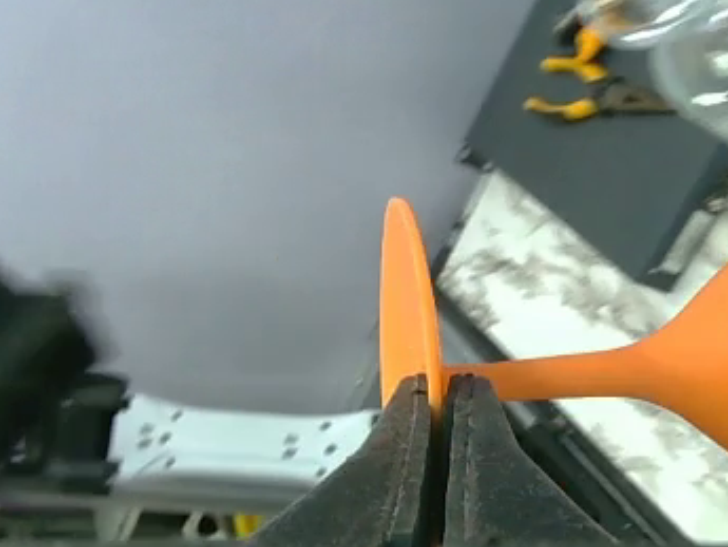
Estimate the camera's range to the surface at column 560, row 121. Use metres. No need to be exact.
0.70
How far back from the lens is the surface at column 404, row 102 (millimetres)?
828
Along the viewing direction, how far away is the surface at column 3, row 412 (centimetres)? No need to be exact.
27
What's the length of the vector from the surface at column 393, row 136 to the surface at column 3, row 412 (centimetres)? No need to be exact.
61
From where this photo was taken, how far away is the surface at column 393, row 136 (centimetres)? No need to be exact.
84
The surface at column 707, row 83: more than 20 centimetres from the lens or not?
Yes.
